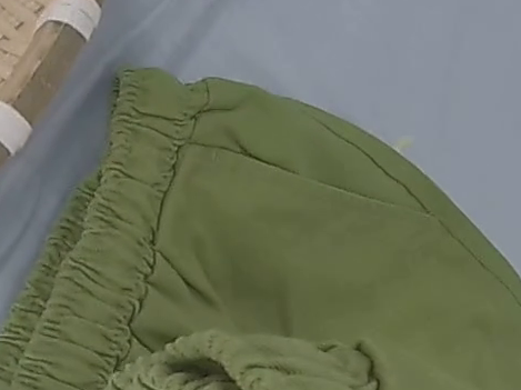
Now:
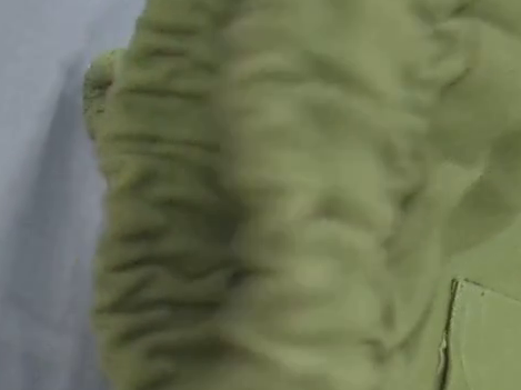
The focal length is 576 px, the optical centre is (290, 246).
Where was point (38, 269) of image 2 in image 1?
[65, 155]
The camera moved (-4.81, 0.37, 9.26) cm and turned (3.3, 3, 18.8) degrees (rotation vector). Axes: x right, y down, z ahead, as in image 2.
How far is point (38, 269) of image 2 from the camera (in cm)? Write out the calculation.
Match in image 1: (65, 155)
Lens distortion: too large to triangulate
Estimated depth ≈ 8.6 cm
